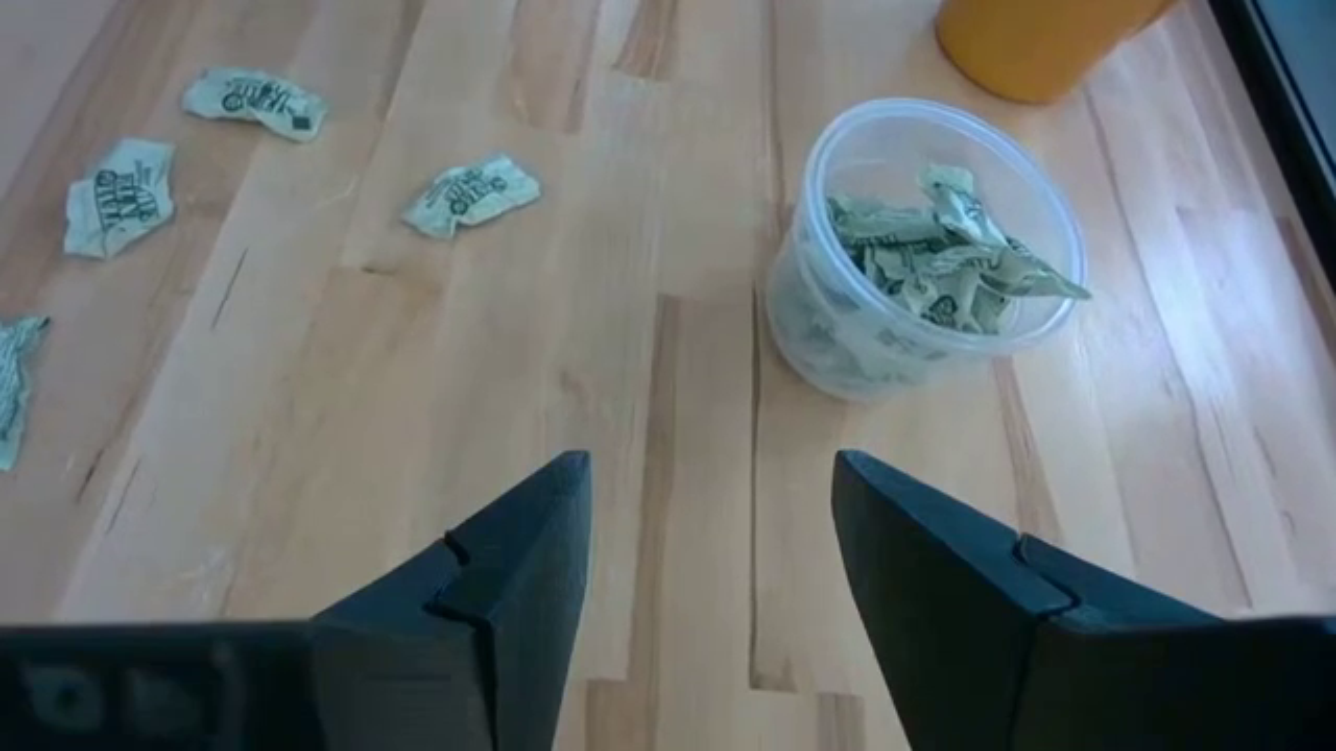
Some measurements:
Operator: To push the green-and-white Stevia sachet @ 247,94 closer to the translucent cup, which way in the camera image should the gripper shove it, right or left?
Robot: right
Operator: If sunlight bounced off a mirror at the green-and-white Stevia sachet @ 247,94 and landed on the translucent cup, which way in the frame would the reflected light travel, right or left?
Robot: right
Operator: Reading the image line by line, starting at the top like a page of text, which of the translucent cup or the green-and-white Stevia sachet @ 247,94 comes later?
Robot: the translucent cup
